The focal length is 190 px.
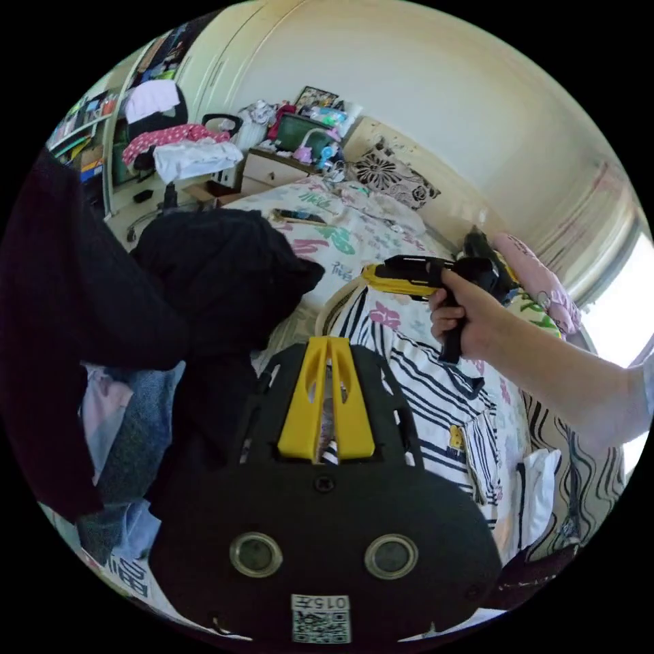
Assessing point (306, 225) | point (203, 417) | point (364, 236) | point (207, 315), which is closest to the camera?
point (203, 417)

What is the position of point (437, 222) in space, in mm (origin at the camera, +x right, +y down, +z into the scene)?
(866, -894, 1258)

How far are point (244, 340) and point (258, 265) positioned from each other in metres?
0.109

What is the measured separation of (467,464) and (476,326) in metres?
0.340

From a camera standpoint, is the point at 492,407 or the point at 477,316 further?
the point at 492,407

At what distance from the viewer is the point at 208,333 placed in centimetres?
17.9

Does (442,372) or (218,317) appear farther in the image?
(442,372)

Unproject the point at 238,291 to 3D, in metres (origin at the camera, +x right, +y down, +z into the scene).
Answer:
(-0.114, -0.051, 0.221)

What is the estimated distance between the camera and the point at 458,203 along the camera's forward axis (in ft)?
3.608

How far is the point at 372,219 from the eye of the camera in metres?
0.867

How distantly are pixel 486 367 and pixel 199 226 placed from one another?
89.6cm

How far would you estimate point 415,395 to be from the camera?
338mm

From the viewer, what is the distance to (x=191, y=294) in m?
0.184

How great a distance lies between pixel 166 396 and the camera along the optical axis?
0.117 m

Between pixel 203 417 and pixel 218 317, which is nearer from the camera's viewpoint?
pixel 203 417

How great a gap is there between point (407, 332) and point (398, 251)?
0.476 meters

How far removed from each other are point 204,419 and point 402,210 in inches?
52.96

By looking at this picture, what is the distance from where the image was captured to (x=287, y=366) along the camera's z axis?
9.5 centimetres

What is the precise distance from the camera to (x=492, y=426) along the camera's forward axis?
1.296 feet

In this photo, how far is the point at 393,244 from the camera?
0.770 m

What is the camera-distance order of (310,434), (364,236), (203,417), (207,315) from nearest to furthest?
(310,434), (203,417), (207,315), (364,236)

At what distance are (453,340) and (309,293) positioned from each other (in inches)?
10.66

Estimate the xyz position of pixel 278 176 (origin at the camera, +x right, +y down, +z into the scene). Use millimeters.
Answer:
(-342, -1048, 999)
